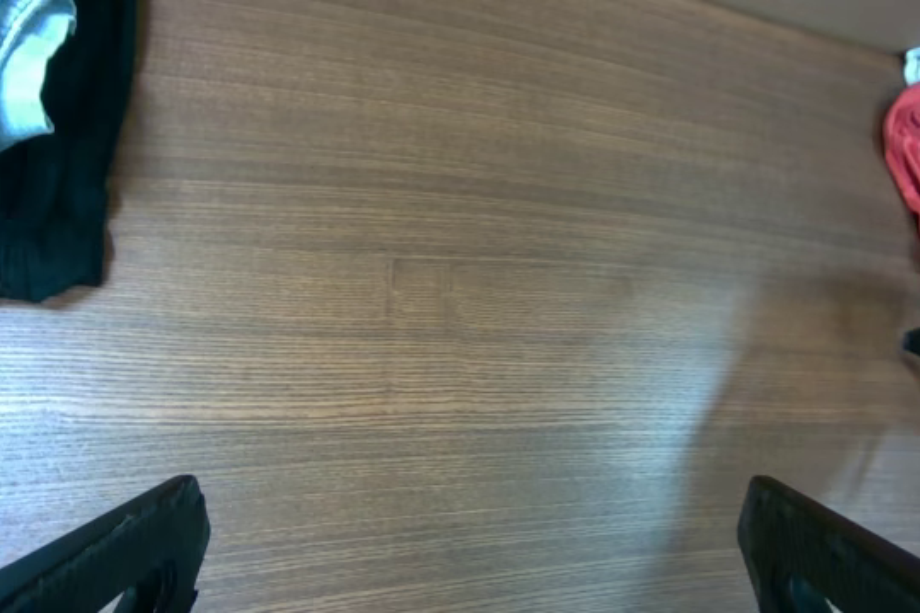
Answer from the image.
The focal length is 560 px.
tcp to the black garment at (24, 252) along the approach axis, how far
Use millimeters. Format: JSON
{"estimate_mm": 168}
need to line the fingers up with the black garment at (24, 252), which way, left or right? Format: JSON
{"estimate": "left"}
